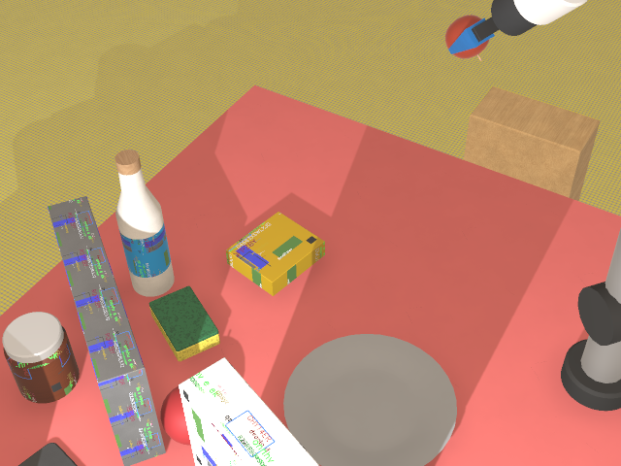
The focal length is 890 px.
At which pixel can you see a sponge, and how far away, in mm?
(184, 323), 1180 mm

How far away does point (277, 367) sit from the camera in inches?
45.74

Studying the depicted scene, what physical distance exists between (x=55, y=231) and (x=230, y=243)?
0.297 metres

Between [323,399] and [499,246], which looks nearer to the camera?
[323,399]

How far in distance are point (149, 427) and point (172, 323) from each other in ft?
0.609

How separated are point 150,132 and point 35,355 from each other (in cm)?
204.1

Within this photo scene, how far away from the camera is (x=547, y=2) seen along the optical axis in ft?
3.382

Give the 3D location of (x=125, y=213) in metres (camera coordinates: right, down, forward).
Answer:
(-0.239, -0.026, 1.149)

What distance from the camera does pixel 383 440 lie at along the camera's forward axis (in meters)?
1.077

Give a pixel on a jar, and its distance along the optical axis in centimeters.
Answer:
(40,357), 106.5 centimeters

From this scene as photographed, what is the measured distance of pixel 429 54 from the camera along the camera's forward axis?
333.0cm

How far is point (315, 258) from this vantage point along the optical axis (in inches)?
50.68

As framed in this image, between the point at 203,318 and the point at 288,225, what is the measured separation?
0.206 m

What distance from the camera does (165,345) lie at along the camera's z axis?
3.908 feet

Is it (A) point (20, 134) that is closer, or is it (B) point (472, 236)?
(B) point (472, 236)

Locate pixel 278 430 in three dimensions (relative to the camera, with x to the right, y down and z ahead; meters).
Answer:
(-0.027, 0.171, 0.770)

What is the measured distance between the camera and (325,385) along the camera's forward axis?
3.719 ft

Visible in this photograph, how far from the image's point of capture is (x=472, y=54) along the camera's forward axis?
4.022ft

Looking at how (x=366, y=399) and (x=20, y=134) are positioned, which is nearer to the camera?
(x=366, y=399)
